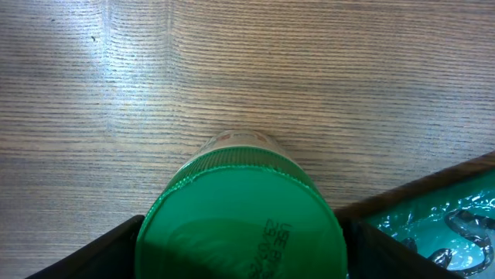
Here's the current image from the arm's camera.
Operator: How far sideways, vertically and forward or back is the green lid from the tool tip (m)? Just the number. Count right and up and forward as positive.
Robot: (-0.001, +0.017, -0.015)
